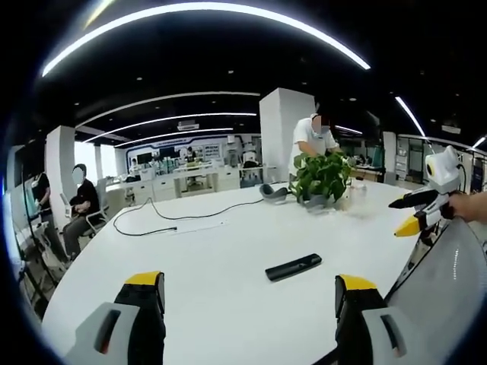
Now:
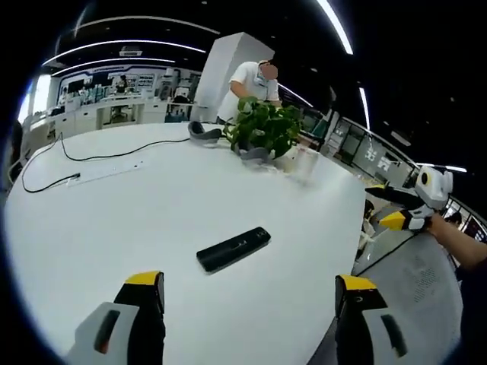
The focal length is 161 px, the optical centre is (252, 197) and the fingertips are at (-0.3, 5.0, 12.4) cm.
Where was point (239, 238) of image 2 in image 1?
[298, 261]
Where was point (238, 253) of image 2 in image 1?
[295, 270]
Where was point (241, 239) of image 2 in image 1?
[299, 262]
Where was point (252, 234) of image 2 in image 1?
[308, 258]
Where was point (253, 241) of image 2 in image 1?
[308, 262]
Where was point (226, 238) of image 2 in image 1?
[289, 261]
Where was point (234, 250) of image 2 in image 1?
[293, 268]
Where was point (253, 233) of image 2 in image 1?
[309, 258]
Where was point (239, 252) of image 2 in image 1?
[296, 269]
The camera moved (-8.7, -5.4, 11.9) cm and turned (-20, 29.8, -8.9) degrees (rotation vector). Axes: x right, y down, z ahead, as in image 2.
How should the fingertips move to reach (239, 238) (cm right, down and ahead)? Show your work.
In image 1: (298, 261)
Lens distortion: too large to triangulate
Depth by eye ≈ 28.8 cm
Right of the camera ≈ -2.4 cm
Down from the camera ≈ 7.6 cm
From the fingertips = (right, down, depth) − fingertips = (-2.4, 7.6, 28.8) − (-0.3, 5.0, 12.4) = (-2.1, 2.6, 16.4) cm
Would closing now pinch that exact spot? no
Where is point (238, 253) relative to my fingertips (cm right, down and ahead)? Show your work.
In image 1: (295, 270)
Lens distortion: too large to triangulate
Depth by eye ≈ 26.1 cm
Right of the camera ≈ -2.3 cm
Down from the camera ≈ 9.6 cm
From the fingertips = (right, down, depth) − fingertips = (-2.3, 9.6, 26.1) − (-0.3, 5.0, 12.4) = (-2.0, 4.6, 13.7) cm
Would closing now pinch that exact spot? no
